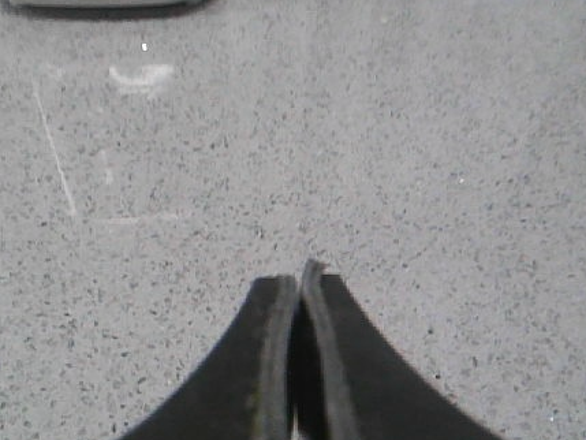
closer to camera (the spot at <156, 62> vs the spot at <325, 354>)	the spot at <325, 354>
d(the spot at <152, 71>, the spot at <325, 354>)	320 millimeters
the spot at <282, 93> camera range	373 millimeters
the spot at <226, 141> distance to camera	344 millimeters
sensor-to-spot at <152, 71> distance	382 millimeters
